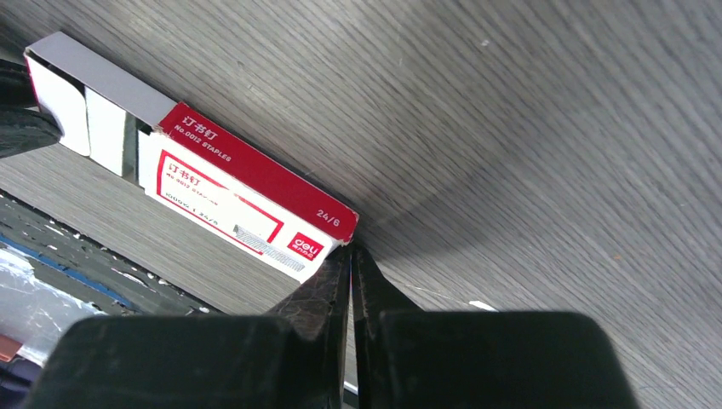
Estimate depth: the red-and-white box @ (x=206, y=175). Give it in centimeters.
It's 11.3 centimeters away.
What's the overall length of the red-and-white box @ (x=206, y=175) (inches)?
I'd put the red-and-white box @ (x=206, y=175) at 4.0 inches.
